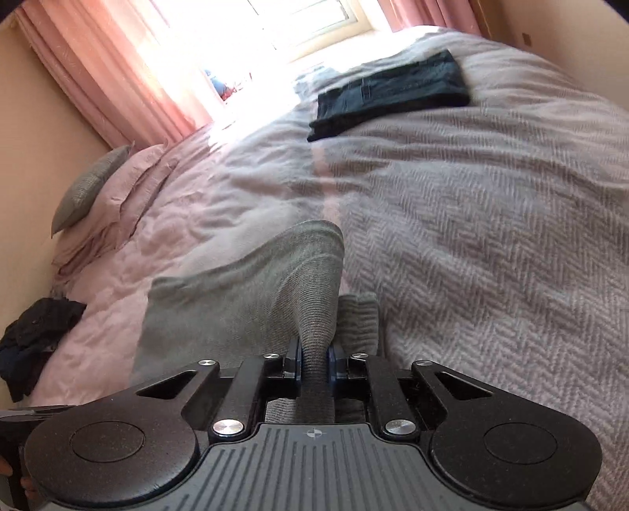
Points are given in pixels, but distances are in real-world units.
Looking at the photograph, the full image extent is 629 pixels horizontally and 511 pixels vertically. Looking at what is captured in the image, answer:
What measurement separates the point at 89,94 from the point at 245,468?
8.027ft

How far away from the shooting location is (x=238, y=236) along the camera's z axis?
0.414m

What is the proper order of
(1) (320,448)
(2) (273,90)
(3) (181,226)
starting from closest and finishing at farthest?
(1) (320,448), (3) (181,226), (2) (273,90)

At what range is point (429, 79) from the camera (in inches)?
17.13

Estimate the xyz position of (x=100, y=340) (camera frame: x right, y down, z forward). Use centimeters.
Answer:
(-44.9, 15.1, 49.5)

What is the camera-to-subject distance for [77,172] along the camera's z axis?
1.535 metres

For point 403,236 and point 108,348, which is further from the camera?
point 108,348

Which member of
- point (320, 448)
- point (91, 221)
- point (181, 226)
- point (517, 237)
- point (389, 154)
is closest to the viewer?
point (320, 448)

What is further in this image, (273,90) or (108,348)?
(273,90)

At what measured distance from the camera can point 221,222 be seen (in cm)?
51.4

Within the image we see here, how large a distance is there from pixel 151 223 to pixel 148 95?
139.1 cm

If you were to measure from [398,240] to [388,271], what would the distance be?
0.036 metres

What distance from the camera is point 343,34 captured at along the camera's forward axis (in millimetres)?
1993

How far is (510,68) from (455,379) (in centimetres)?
58.1

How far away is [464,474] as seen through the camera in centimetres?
3.9

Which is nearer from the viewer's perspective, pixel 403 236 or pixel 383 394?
pixel 383 394

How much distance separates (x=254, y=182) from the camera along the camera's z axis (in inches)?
21.11

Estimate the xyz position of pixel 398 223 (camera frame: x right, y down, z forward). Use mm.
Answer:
(89, -48, 291)

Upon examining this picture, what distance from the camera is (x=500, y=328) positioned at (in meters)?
0.171

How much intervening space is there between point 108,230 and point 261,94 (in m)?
0.853

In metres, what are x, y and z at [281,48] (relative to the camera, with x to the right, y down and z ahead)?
(-0.270, -2.007, 2.099)

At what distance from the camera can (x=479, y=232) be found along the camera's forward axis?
0.222 metres

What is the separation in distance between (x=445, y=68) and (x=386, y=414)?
2.077 ft
